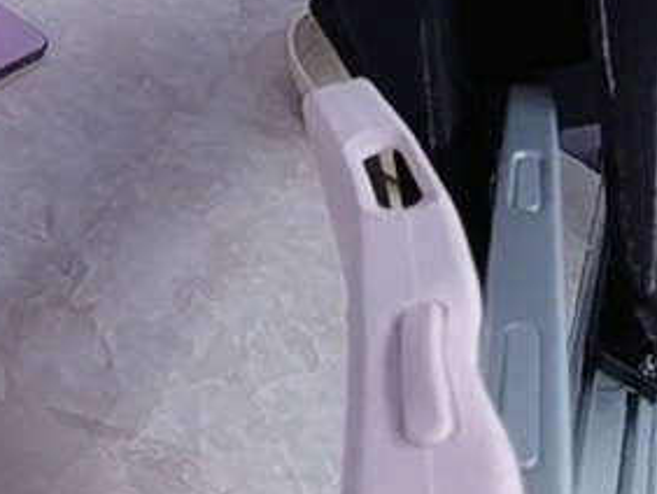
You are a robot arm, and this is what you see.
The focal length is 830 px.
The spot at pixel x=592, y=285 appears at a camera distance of 19.2 inches.
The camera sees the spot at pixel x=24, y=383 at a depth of 11.2 inches.
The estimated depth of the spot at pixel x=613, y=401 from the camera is 16.2 inches.
